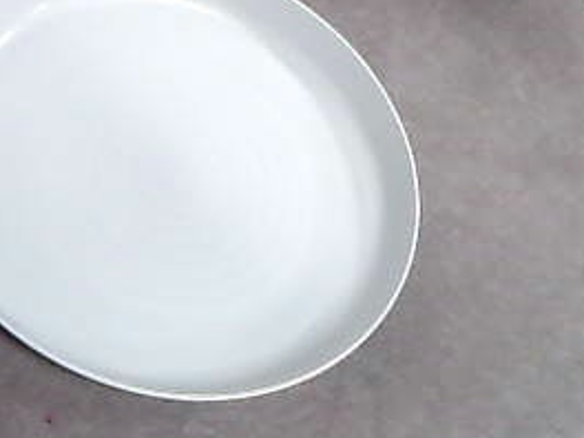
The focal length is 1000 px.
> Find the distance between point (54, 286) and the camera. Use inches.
13.4 in.
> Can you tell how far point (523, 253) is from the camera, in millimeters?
425 mm.
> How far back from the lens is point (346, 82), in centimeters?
41.6 cm.
